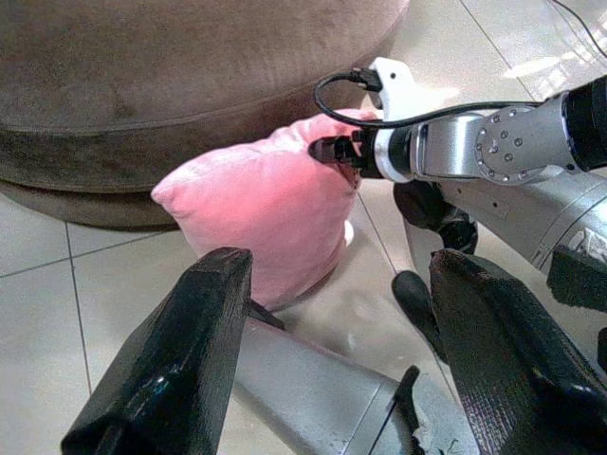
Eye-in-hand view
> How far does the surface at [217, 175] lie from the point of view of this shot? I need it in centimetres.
around 39.9cm
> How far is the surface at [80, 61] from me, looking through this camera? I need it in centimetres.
around 38.9cm
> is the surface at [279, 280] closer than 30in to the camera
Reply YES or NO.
YES
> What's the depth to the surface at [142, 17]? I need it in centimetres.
around 40.5cm
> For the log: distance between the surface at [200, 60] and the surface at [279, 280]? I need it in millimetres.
around 291mm
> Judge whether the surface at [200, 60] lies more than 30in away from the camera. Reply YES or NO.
NO
